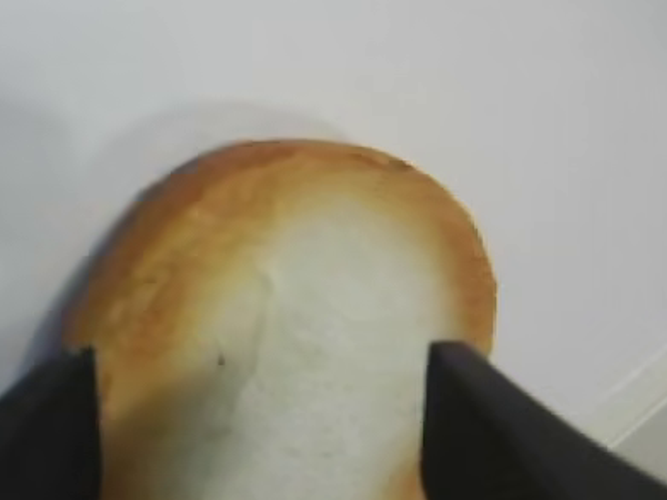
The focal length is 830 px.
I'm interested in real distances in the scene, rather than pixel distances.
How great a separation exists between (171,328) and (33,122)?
4.2cm

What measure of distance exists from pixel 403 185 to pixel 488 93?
0.044 m

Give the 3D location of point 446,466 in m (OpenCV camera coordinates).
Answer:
(0.015, 0.029, 0.112)

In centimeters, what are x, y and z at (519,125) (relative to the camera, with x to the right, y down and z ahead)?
(4.3, -2.9, 20.2)

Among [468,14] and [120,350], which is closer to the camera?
[120,350]

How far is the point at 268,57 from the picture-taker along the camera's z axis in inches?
6.18

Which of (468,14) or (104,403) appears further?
(468,14)

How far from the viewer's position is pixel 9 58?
13.0 cm

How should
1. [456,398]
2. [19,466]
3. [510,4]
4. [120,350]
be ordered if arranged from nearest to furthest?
[19,466]
[456,398]
[120,350]
[510,4]

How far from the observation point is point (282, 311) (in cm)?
15.2

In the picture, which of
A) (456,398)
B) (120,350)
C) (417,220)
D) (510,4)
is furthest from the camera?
(510,4)

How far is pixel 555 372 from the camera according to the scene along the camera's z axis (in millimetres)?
242

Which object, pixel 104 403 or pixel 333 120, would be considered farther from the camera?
pixel 333 120

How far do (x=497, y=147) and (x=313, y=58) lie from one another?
5.8 cm

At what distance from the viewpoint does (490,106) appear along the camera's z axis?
0.639ft

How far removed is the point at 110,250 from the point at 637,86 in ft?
0.476

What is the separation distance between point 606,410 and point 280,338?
146 millimetres

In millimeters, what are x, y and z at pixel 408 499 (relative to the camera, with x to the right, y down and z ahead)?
(16, 55, 188)

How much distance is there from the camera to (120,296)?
0.137 meters

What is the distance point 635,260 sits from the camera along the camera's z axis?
0.810 feet

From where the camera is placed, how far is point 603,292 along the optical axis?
0.243m

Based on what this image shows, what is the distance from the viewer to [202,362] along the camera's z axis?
146 mm

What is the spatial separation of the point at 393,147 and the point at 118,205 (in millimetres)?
63
